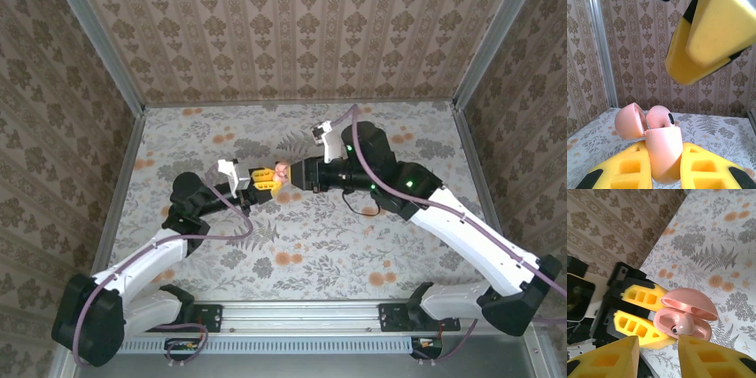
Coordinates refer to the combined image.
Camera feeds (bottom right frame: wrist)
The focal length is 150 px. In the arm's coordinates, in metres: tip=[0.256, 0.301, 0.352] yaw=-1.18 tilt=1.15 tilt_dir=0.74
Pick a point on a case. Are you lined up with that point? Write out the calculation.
Case: at (703, 328)
Spot straight below the gripper: (755, 370)
Error right in the image: about 0.014 m, ignoring height (the point only appears left of the landing spot because of the viewpoint)
Error up in the image: about 0.015 m
Image right, in the arm's axes = (cos(yaw), sin(yaw)) = (cos(-1.18), sin(-1.18)) = (0.381, -0.925)
Image up, in the arm's axes = (-sin(yaw), cos(yaw)) = (0.925, 0.381)
Move = error right * image right + error up * image up = 0.014 * (0.381, -0.925) + 0.015 * (0.925, 0.381) = (0.019, -0.007) m
Goal = tip + move = (0.256, 0.301) + (0.019, -0.007) = (0.275, 0.294) m
Length of the move = sqrt(0.019^2 + (-0.007)^2) = 0.02025 m
Lined up (within 0.02 m)? 0.02025 >= 0.02, so no
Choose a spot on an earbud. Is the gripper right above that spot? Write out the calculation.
Earbud: at (685, 325)
Spot straight below the gripper: (755, 370)
Error right in the image: about 0.006 m, ignoring height (the point only appears left of the landing spot because of the viewpoint)
Error up in the image: about 0.016 m
Image right, in the arm's axes = (cos(yaw), sin(yaw)) = (cos(-1.18), sin(-1.18)) = (0.381, -0.925)
Image up, in the arm's axes = (-sin(yaw), cos(yaw)) = (0.925, 0.381)
Move = error right * image right + error up * image up = 0.006 * (0.381, -0.925) + 0.016 * (0.925, 0.381) = (0.017, 0.001) m
Goal = tip + move = (0.256, 0.301) + (0.017, 0.001) = (0.273, 0.302) m
Length of the move = sqrt(0.017^2 + 0.001^2) = 0.017 m
Lined up (within 0.02 m)? 0.017 < 0.02, so yes
